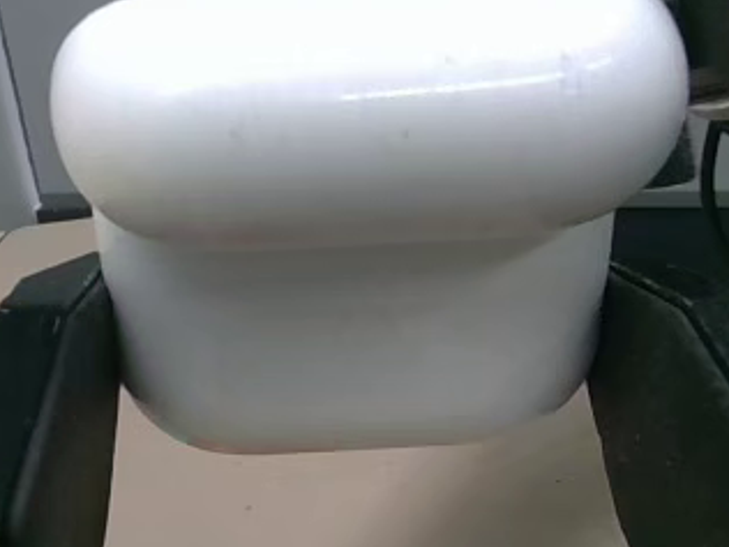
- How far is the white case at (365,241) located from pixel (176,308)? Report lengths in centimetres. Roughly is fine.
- 2 cm.
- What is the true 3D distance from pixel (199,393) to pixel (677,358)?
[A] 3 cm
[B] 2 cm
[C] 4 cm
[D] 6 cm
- C
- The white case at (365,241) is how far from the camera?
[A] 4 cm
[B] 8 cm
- B
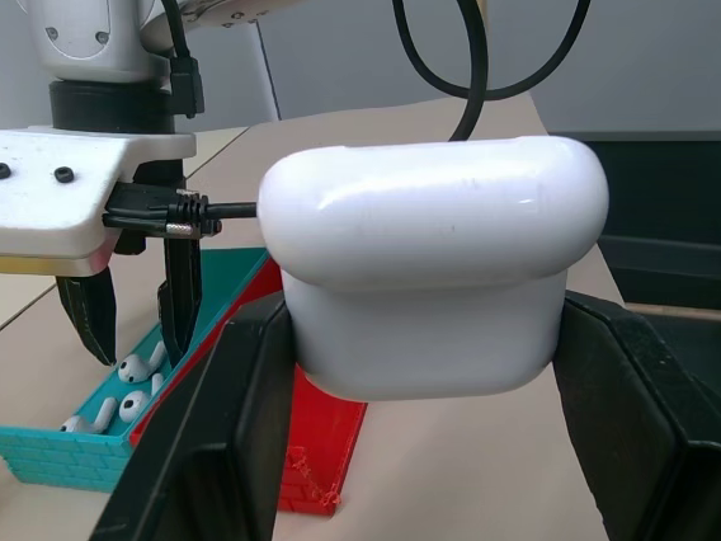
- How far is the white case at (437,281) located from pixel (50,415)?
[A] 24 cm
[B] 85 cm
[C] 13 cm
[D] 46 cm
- A
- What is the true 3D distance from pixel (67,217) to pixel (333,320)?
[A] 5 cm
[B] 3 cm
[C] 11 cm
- C
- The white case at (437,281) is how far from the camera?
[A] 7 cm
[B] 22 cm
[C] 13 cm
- A
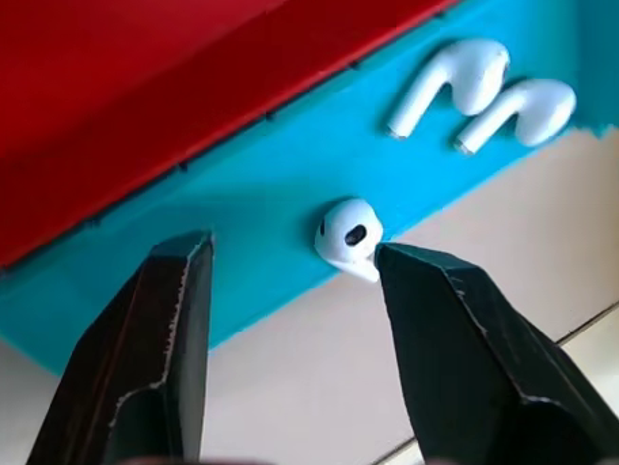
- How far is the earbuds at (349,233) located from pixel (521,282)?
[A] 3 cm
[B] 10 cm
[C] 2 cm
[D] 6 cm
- B
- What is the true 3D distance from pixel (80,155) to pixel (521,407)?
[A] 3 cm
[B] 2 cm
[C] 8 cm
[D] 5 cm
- C
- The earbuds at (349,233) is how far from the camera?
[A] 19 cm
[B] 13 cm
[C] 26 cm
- B
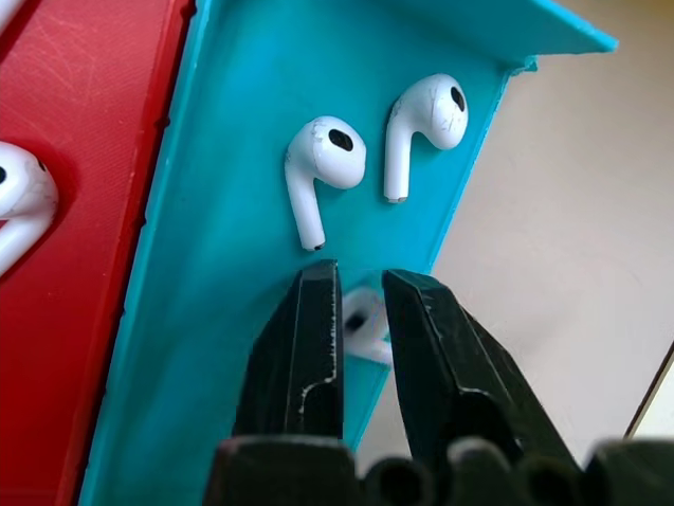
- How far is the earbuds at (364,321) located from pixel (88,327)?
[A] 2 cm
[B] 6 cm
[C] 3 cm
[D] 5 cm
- B
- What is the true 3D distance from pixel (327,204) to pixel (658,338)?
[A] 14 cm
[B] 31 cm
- A
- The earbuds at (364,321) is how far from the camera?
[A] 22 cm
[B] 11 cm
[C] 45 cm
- B
